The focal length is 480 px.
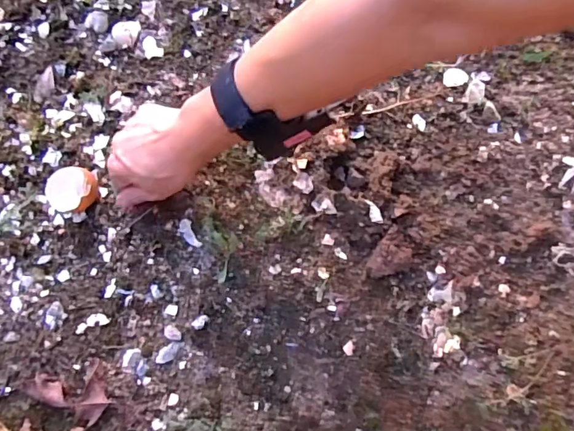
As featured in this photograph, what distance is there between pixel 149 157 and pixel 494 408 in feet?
1.295

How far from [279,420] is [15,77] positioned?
0.476 metres

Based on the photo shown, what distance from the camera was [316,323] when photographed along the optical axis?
0.476 m

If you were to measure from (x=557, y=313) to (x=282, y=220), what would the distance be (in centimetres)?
29.4

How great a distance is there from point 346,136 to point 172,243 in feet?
0.697

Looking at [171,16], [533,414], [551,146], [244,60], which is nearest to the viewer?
[244,60]

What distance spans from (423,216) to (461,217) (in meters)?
0.040

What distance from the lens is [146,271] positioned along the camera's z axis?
1.639 ft

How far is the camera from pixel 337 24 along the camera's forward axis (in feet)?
0.949

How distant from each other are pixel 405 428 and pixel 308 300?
15.0 centimetres

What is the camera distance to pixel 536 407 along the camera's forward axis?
0.454m

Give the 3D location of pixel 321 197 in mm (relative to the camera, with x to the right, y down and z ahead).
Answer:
(36, -18, 495)

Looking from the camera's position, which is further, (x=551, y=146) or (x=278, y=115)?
(x=551, y=146)

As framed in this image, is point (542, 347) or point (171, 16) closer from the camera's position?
point (542, 347)

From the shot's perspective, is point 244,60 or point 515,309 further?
point 515,309

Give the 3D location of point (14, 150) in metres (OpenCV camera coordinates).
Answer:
(-0.298, -0.071, 0.530)

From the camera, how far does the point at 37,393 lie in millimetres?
464

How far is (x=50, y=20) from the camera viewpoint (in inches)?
22.41

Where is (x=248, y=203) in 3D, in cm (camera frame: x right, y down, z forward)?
(-4.1, -1.3, 51.3)

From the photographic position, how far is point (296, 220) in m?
0.498

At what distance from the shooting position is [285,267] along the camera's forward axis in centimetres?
49.4

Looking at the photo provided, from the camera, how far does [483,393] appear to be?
46.0cm

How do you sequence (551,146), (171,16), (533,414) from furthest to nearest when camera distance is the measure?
(171,16) > (551,146) > (533,414)
